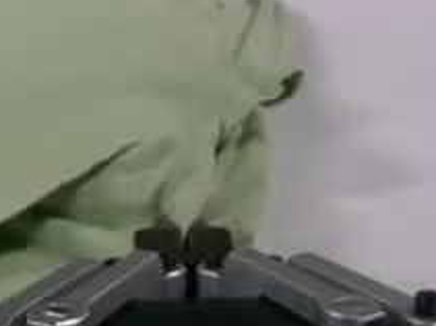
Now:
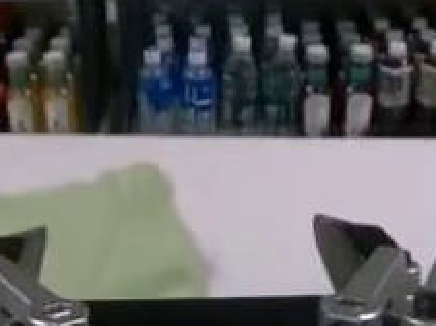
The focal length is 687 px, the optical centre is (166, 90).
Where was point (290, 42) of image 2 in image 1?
out of view
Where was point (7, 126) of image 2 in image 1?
out of view
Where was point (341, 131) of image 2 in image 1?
out of view
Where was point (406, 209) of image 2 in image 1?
out of view
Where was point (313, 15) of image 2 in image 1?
out of view
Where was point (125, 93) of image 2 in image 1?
out of view
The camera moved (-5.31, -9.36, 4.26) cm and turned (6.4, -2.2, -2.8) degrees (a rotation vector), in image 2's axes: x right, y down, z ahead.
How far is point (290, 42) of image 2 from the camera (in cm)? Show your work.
Same point in image 1: out of view, so can't triangulate
Estimated depth ≈ 123.3 cm
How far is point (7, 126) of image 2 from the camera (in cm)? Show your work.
Same point in image 1: out of view, so can't triangulate
Estimated depth ≈ 133.7 cm
